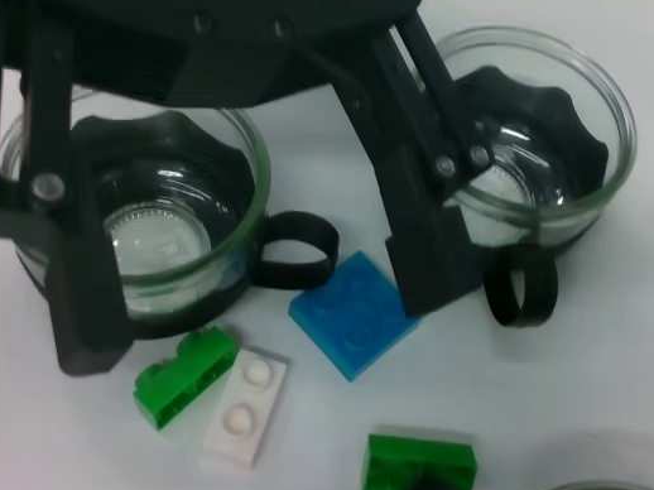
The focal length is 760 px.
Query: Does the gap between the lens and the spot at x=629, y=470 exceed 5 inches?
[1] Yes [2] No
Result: [1] Yes
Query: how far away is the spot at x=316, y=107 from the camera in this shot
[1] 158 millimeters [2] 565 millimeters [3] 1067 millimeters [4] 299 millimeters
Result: [4] 299 millimeters
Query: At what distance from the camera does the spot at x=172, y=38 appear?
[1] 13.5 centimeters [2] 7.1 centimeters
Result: [1] 13.5 centimeters
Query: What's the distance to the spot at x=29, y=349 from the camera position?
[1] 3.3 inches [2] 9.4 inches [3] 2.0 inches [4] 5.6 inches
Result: [2] 9.4 inches
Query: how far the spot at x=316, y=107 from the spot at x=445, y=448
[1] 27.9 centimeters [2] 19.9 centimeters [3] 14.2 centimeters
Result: [3] 14.2 centimeters
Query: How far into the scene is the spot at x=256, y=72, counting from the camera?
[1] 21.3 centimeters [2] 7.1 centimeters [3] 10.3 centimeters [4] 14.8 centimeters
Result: [4] 14.8 centimeters
